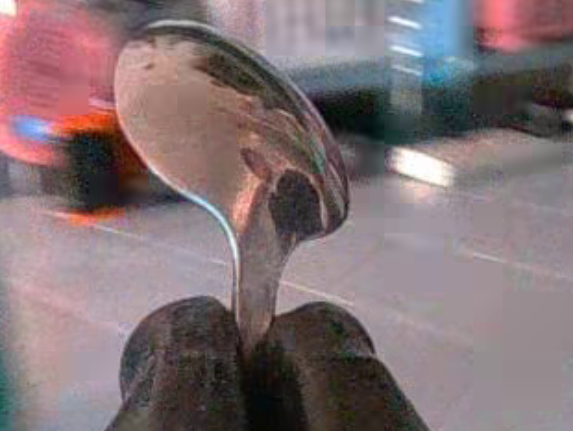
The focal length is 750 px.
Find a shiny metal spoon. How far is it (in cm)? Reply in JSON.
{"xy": [217, 123], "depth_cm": 12.0}
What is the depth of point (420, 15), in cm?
64.5
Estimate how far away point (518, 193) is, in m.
0.59
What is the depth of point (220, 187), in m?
0.12
